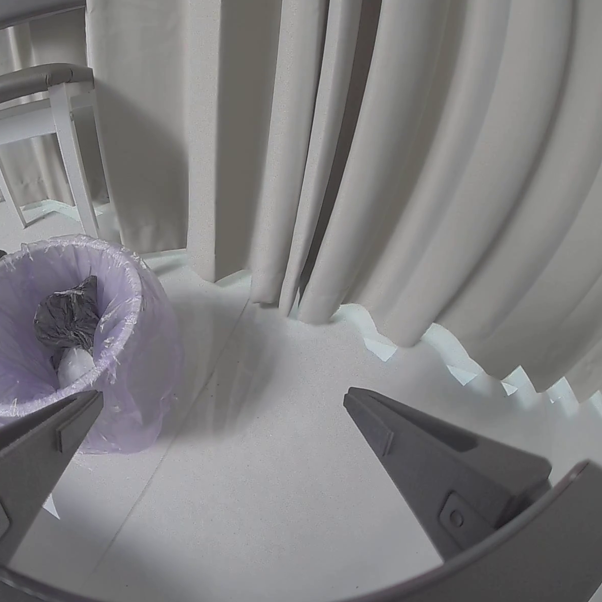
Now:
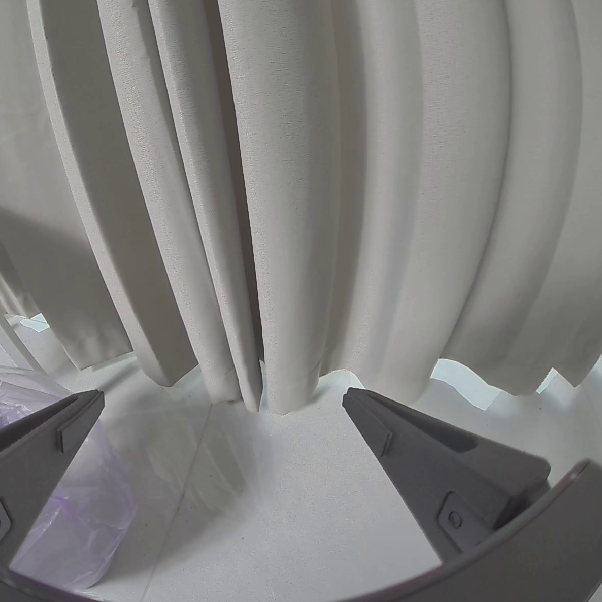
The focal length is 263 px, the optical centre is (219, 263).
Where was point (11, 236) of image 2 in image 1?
[109, 115]
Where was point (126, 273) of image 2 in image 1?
[221, 169]
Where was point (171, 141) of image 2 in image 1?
[315, 76]
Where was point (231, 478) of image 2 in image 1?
[255, 367]
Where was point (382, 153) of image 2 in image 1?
[447, 140]
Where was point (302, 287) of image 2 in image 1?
[367, 214]
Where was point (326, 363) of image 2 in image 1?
[348, 294]
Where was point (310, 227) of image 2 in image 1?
[388, 171]
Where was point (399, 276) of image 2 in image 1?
[432, 234]
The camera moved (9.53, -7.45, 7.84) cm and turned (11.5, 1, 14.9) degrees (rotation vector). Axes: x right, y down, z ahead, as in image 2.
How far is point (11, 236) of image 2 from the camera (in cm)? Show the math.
Same point in image 1: (109, 115)
Lens distortion: too large to triangulate
Depth ≈ 37.4 cm
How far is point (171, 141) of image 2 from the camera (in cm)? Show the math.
Same point in image 1: (315, 76)
Lens distortion: too large to triangulate
Depth ≈ 21.6 cm
